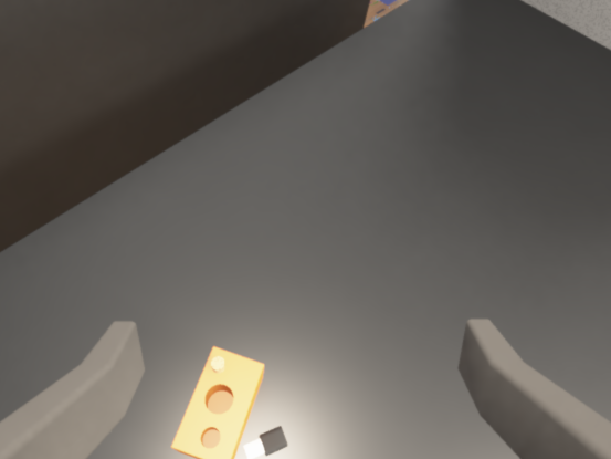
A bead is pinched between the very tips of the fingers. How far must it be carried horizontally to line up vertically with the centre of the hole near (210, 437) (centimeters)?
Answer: 4.4
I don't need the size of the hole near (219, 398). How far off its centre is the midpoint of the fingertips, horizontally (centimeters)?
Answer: 4.8
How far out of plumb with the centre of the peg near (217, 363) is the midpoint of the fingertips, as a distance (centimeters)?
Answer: 6.7
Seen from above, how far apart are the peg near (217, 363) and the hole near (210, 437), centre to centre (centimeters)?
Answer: 5.3
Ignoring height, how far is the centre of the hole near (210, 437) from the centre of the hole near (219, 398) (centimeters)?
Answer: 2.8
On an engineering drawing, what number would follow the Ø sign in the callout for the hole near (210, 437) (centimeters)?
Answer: 1.5
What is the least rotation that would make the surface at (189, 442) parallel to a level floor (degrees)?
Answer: 0
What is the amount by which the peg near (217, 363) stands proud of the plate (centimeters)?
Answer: 1.2
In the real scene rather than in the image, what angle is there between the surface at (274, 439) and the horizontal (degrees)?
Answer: 0
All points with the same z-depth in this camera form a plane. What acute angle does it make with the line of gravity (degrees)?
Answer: 59
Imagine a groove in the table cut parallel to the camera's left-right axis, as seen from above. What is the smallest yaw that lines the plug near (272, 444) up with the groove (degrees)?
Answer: 24
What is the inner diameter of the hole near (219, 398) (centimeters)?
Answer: 2.3
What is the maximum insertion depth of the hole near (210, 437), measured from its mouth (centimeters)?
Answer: 1.7
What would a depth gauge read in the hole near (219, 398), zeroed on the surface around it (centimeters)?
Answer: 2.9
